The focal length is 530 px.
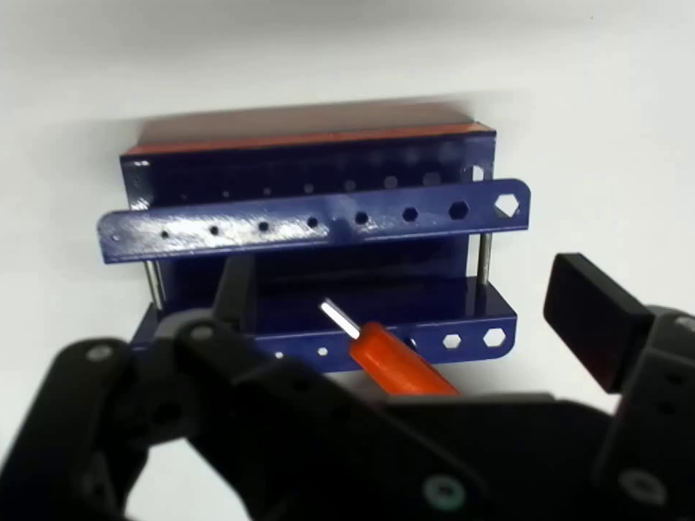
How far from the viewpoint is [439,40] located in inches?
12.34

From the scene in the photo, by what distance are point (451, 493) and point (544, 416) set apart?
0.103ft

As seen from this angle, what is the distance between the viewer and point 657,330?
0.369 ft

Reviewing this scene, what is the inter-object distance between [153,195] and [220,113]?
0.221 ft

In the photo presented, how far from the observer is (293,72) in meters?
0.312

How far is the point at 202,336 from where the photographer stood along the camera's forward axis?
0.107m

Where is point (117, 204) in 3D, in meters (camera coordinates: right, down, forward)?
(-0.145, -0.036, 0.329)

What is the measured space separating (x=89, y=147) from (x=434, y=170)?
0.675ft

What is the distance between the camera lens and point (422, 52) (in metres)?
0.315

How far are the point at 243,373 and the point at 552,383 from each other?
36.0 centimetres

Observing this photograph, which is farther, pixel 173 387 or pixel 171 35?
pixel 171 35

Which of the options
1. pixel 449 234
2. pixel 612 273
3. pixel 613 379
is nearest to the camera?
pixel 613 379

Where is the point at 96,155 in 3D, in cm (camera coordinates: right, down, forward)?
(-15.3, -6.4, 31.6)

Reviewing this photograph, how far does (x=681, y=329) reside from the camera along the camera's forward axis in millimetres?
113

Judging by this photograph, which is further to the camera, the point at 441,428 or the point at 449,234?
the point at 449,234

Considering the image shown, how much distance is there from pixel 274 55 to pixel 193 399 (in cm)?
24.9

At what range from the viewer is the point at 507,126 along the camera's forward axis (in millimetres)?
336

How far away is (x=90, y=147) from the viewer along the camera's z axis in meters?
0.314

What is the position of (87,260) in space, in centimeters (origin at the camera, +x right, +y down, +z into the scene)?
(-16.9, 0.0, 33.6)

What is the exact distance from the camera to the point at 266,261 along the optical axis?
329 millimetres

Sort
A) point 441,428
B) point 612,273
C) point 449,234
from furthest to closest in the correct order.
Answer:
point 612,273
point 449,234
point 441,428

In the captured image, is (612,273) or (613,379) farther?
(612,273)

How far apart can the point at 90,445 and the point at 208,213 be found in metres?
0.179
